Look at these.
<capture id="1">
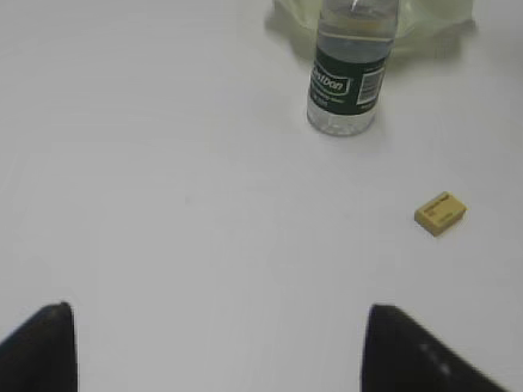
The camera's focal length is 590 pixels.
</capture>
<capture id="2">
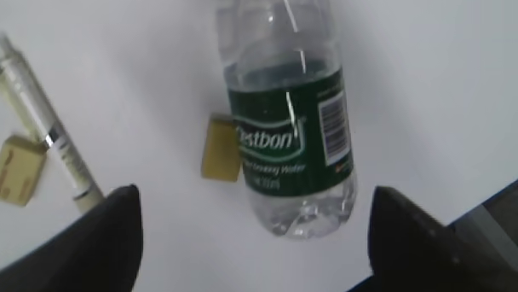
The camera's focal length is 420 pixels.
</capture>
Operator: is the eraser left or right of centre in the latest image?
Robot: left
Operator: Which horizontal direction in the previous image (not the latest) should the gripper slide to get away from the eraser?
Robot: left
